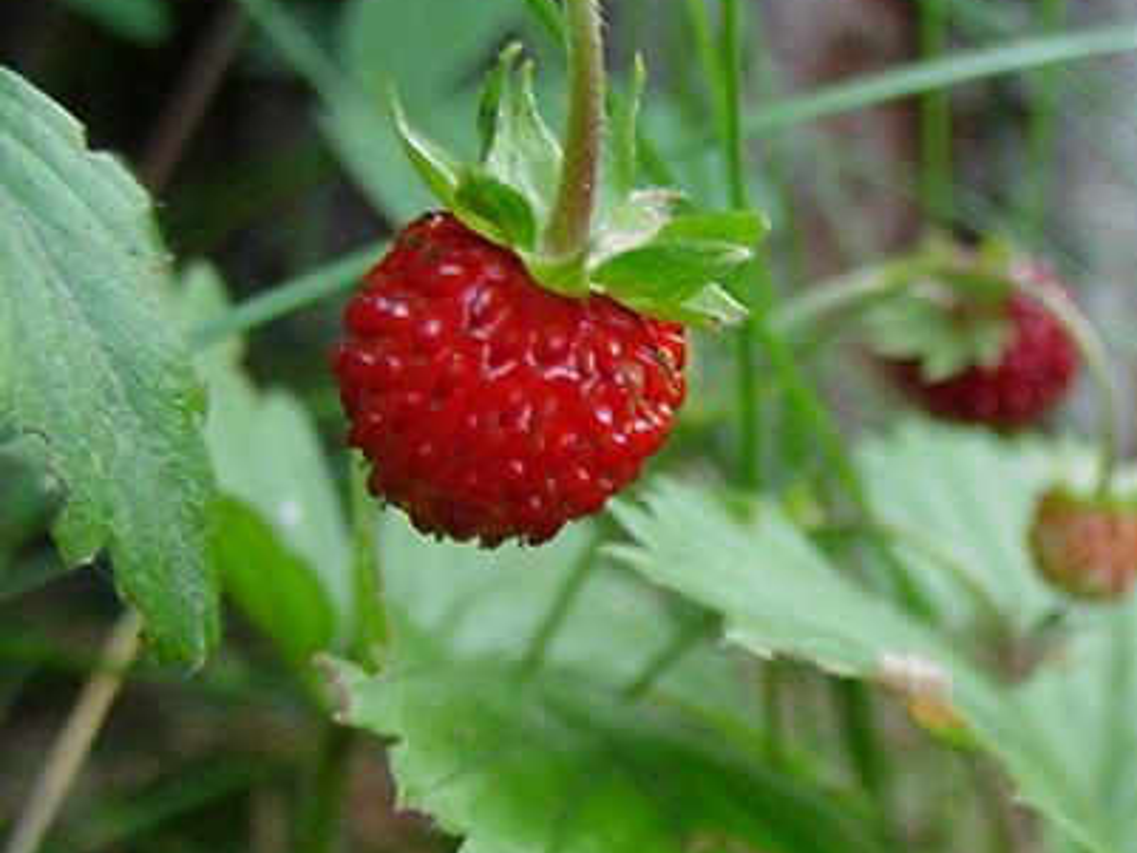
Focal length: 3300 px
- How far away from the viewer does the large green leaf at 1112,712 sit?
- 7 inches
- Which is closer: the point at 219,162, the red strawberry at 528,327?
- the red strawberry at 528,327
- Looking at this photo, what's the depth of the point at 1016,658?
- 6 inches
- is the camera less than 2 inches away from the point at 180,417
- no
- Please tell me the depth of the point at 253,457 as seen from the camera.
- 6 inches
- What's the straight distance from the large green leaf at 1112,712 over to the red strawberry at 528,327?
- 3 inches
